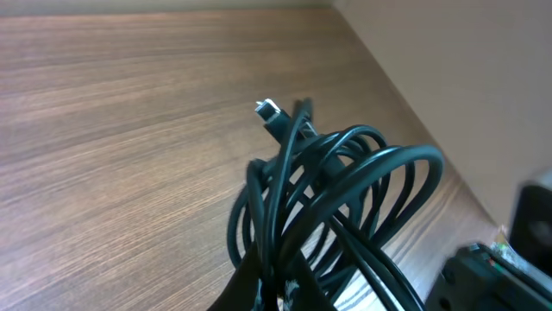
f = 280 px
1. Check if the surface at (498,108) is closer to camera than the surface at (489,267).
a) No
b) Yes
a
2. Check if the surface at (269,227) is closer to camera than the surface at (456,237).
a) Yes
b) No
a
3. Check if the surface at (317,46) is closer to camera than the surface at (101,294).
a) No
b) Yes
a
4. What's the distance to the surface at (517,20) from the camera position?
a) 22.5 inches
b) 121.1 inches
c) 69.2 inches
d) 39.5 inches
a
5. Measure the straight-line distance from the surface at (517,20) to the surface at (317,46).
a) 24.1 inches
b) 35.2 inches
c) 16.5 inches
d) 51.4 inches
c
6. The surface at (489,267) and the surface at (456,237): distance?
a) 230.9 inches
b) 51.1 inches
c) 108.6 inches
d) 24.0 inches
d
